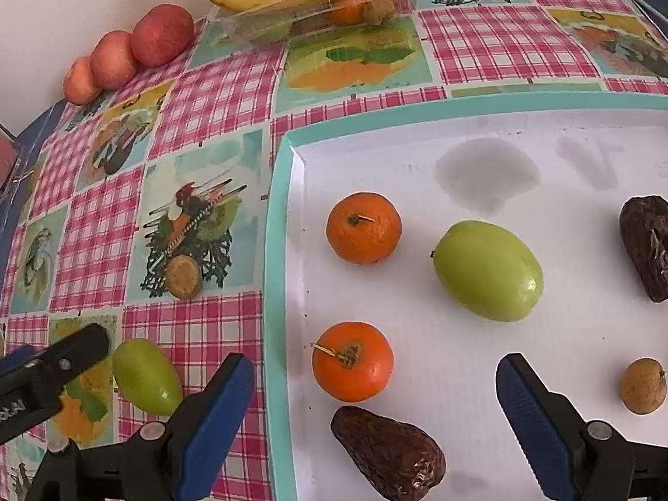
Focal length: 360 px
To wedge a folded napkin into the gap between the green fruit near (x=486, y=268) and the orange near (x=352, y=357), which side of the green fruit near (x=486, y=268) should it go against, from the camera's view: left or right?
[a] left
[b] right
=> [a]
If one person said the orange near (x=352, y=357) is left of the green fruit near (x=486, y=268) and another said the green fruit near (x=486, y=268) is left of the orange near (x=352, y=357), which claim would be wrong, the first claim or the second claim?
[a] the first claim
[b] the second claim
=> [b]
Does a band rising from the image's bottom edge touch the orange near (x=352, y=357) before it touches the dark wrinkled fruit near (x=395, y=455)?
[a] no
[b] yes
=> [a]
